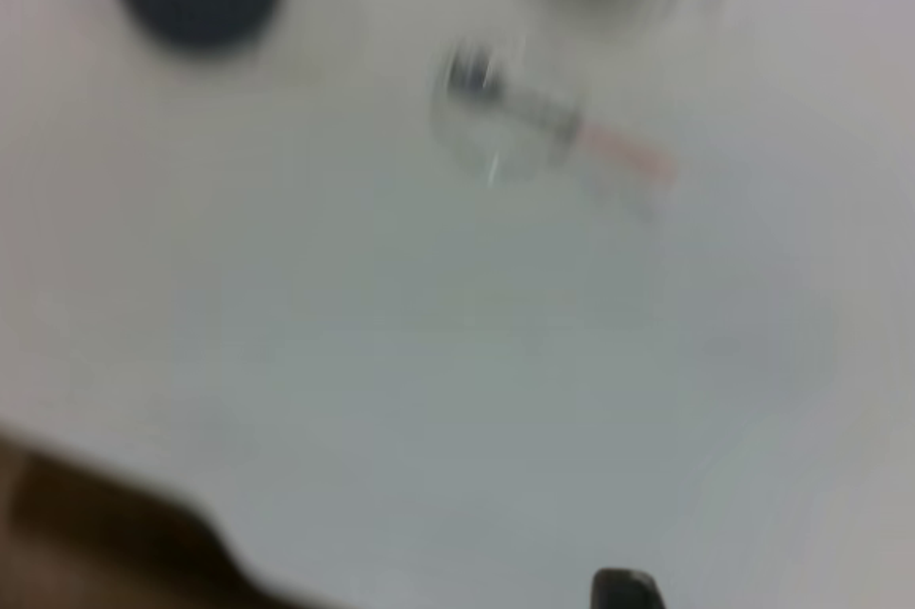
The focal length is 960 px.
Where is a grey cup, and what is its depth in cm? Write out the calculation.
Location: (200, 10)
Opposite edges: (135, 19), (269, 19)
Span in pixels = 269 - 135 = 134 px
Actual span ~ 7.3 cm
Depth = focal length * actual span / span in pixels = 960 * 7.3 / 134 = 52.3 cm
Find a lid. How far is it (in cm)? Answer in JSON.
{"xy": [497, 119], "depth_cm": 53.7}
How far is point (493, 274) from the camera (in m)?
0.52
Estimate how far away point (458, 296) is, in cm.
51.4
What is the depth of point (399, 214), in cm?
52.3
